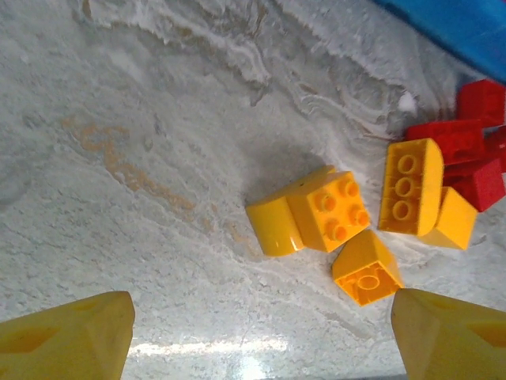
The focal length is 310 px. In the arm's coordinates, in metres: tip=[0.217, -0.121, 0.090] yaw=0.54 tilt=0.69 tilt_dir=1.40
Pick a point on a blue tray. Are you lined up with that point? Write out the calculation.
Blue tray: at (468, 28)
Spot straight below the gripper: (190, 265)
Offset right in the image ≈ 0.205 m
Offset up in the image ≈ 0.166 m
Image right, in the arm's axes = (cos(yaw), sin(yaw)) = (cos(0.54), sin(0.54)) = (0.858, 0.514)
Image up, in the arm's axes = (-sin(yaw), cos(yaw)) = (-0.514, 0.858)
Move = offset right × image right + offset up × image up = 0.205 × (0.858, 0.514) + 0.166 × (-0.514, 0.858) = (0.091, 0.248) m
Goal = tip + move = (0.217, -0.121) + (0.091, 0.248) = (0.308, 0.127) m
Distance to move = √(0.091² + 0.248²) = 0.264 m
Lined up (within 0.02 m)? 0.264 ≥ 0.02, so no
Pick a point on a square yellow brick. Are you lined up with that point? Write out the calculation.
Square yellow brick: at (452, 231)
Spot straight below the gripper: (190, 265)
Offset right in the image ≈ 0.174 m
Offset up in the image ≈ 0.014 m
Image right, in the arm's axes = (cos(yaw), sin(yaw)) = (cos(0.54), sin(0.54)) = (0.858, 0.514)
Image up, in the arm's axes = (-sin(yaw), cos(yaw)) = (-0.514, 0.858)
Move = offset right × image right + offset up × image up = 0.174 × (0.858, 0.514) + 0.014 × (-0.514, 0.858) = (0.142, 0.101) m
Goal = tip + move = (0.217, -0.121) + (0.142, 0.101) = (0.359, -0.020) m
Distance to move = √(0.142² + 0.101²) = 0.174 m
Lined up (within 0.02 m)? 0.174 ≥ 0.02, so no
